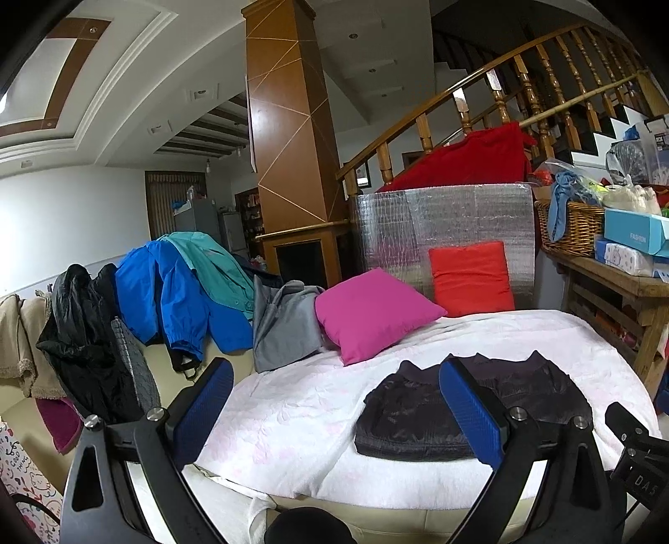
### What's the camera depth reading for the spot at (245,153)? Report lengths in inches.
183.1 inches.

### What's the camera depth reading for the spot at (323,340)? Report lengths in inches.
34.8 inches.

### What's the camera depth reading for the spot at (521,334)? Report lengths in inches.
27.9 inches.

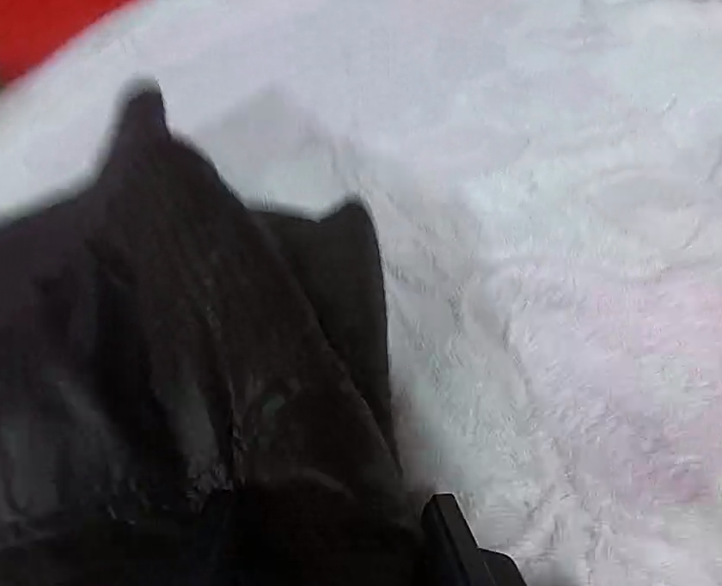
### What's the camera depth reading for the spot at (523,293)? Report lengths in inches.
6.2 inches.

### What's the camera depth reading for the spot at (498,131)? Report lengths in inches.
8.0 inches.

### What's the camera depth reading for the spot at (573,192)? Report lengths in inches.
6.9 inches.

